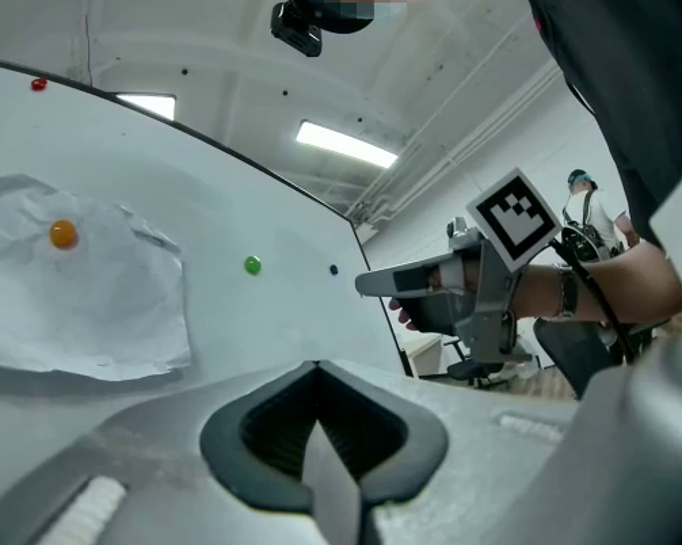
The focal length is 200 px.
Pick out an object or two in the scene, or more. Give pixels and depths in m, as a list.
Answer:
- green magnet (252, 265): 0.317 m

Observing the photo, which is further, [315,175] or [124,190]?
[315,175]

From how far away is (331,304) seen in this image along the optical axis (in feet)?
1.57

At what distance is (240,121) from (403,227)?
117.55 inches

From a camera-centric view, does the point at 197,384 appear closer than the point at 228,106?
Yes

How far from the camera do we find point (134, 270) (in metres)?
0.16

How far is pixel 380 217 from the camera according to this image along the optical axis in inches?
134.56

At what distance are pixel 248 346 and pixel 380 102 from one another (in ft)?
10.16

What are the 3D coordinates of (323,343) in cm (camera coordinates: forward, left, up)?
(39.3, 3.2, -14.0)

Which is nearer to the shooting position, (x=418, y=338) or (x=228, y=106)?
(x=228, y=106)

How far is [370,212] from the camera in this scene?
11.382 ft

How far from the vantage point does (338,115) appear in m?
2.23

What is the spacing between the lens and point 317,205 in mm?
664

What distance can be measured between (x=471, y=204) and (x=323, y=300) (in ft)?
1.18

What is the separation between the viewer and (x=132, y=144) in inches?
7.21

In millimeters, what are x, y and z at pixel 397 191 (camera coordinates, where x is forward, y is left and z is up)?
(3271, -979, 1333)

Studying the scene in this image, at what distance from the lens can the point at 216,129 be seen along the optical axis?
1777 mm

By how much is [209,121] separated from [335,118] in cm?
156.7
